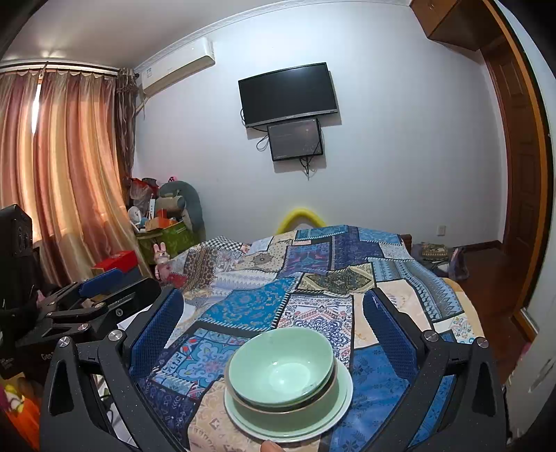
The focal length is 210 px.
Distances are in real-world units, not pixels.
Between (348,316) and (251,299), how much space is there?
0.28 meters

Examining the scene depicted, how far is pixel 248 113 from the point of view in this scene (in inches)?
59.86

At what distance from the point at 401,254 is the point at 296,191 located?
3.636 feet

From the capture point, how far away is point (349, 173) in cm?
155.2

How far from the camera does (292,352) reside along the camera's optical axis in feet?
0.97

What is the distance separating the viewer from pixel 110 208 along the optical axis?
149.8 centimetres

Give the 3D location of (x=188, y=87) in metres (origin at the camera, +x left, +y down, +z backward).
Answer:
(0.808, -1.379, -1.621)

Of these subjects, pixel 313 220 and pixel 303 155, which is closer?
pixel 303 155

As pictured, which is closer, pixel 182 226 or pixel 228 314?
pixel 228 314

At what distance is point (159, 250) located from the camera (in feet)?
3.74

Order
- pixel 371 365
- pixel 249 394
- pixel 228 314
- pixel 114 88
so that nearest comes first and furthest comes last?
pixel 249 394 → pixel 371 365 → pixel 228 314 → pixel 114 88

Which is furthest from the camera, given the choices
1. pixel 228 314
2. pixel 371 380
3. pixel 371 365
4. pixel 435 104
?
pixel 435 104

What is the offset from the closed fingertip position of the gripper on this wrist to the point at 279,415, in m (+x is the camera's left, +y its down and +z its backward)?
(-0.007, 0.178, -0.052)

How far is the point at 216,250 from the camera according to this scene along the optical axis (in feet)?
3.85

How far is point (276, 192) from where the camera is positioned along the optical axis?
175.1 cm

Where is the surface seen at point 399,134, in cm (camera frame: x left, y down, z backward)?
(-98.9, -75.2, -134.1)

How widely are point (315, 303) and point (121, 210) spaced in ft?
6.12

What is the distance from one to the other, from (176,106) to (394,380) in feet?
7.77

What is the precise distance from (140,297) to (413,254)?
5.699 feet

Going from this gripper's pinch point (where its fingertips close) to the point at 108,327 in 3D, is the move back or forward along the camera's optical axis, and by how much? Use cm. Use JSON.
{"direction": "back", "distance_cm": 4.4}

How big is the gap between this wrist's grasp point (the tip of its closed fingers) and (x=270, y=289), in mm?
520

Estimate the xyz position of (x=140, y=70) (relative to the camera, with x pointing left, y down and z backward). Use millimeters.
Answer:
(1500, -1822, -1575)

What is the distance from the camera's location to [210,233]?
2032 millimetres

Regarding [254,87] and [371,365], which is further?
[254,87]

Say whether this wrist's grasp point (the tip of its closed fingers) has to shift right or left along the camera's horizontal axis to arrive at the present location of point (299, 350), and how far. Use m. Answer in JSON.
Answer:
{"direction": "right", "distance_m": 0.041}

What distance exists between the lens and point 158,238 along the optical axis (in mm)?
1601

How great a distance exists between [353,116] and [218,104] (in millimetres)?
1145
